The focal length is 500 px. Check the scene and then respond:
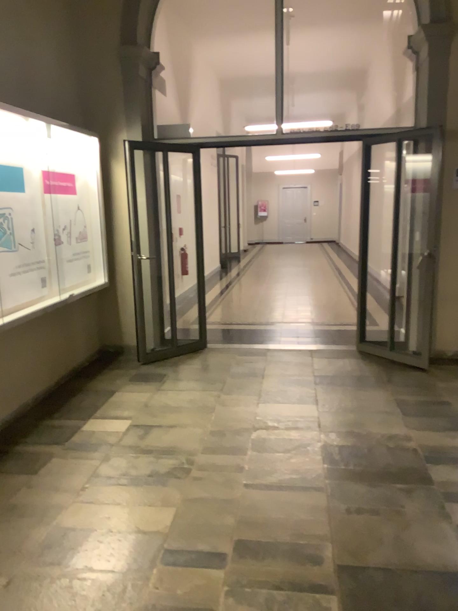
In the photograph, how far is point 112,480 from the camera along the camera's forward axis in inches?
113

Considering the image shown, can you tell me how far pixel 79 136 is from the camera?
14.0 feet

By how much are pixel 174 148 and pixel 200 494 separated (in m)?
3.33

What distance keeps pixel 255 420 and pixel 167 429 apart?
0.63m

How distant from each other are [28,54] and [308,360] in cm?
352

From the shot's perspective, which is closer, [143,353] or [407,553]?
[407,553]

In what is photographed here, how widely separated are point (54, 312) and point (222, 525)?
236 cm

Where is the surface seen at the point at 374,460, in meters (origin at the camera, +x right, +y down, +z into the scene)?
(0.87, 0.96, 2.97)

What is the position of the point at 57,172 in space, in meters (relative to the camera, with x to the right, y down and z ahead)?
(-1.39, -1.03, 4.05)

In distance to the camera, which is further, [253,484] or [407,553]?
[253,484]

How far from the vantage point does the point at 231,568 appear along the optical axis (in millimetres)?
2129

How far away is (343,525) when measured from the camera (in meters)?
2.38

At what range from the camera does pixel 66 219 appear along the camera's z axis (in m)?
4.20

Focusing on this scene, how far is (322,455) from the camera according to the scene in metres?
3.05

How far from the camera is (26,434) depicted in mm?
3504

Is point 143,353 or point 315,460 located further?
point 143,353

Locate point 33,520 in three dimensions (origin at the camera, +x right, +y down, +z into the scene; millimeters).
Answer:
(-977, 1111, 2506)

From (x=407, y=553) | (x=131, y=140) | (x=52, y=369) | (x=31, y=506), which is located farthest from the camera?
(x=131, y=140)

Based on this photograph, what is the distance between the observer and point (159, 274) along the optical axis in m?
4.98

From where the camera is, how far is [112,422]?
3.62 m

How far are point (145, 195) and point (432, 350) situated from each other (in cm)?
306

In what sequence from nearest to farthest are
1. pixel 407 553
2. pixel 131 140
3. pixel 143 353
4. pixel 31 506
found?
pixel 407 553 → pixel 31 506 → pixel 131 140 → pixel 143 353

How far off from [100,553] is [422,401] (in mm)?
2629
